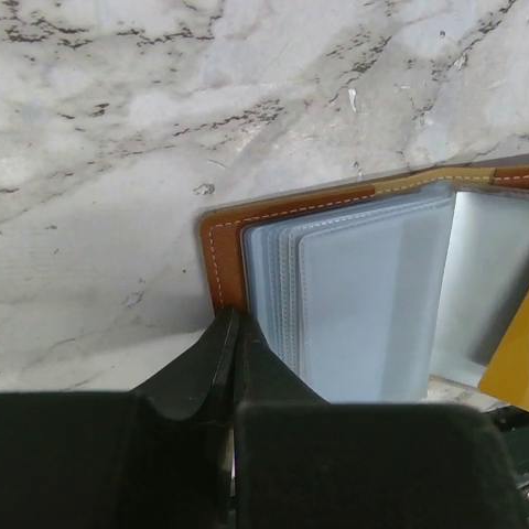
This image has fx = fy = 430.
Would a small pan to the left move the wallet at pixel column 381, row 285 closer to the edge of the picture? yes
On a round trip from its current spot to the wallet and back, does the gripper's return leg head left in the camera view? yes
